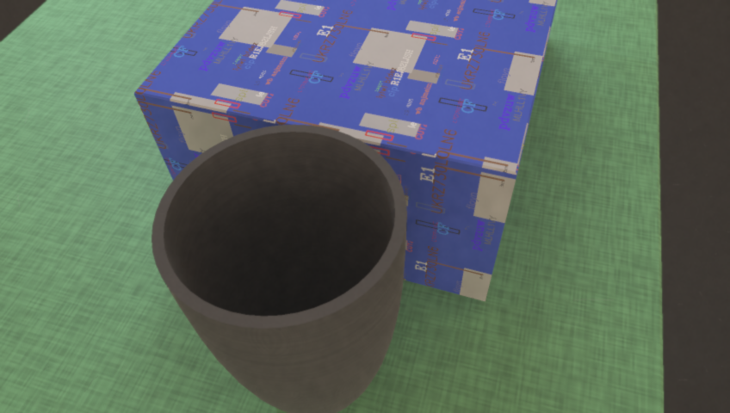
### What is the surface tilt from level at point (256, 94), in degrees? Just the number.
0

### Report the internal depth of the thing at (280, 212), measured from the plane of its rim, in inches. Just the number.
5.0

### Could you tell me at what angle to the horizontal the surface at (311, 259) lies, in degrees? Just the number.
81

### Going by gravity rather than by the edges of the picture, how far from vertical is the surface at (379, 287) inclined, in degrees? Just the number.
0

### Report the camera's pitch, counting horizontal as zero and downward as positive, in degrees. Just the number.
51

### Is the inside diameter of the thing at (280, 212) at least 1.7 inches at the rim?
Yes

